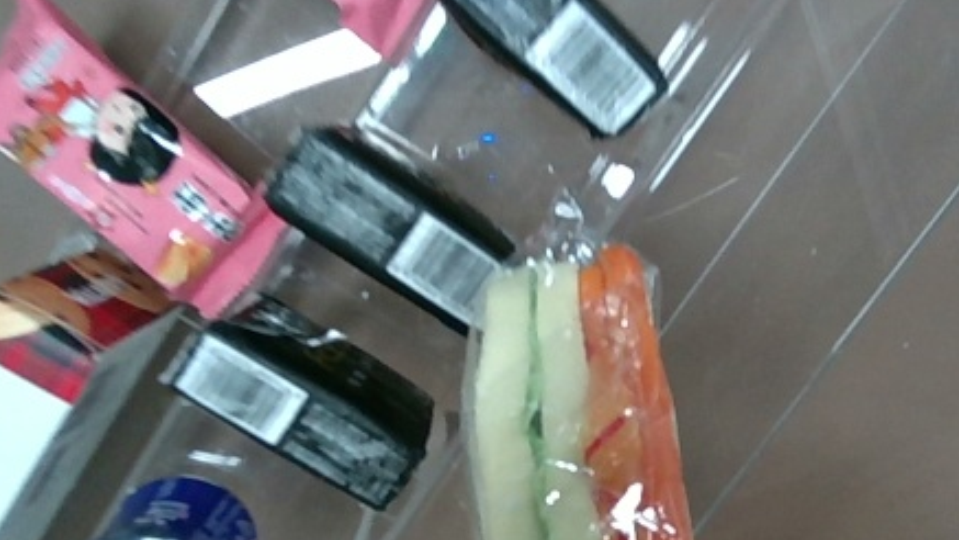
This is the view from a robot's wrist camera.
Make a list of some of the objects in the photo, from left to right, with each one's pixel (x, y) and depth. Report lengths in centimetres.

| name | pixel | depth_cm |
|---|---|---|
| black snack package | [297, 387] | 24.5 |
| black snack package | [360, 203] | 23.2 |

